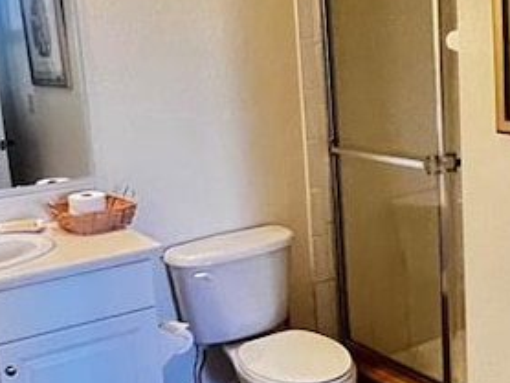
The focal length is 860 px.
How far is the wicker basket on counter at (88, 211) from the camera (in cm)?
249.6
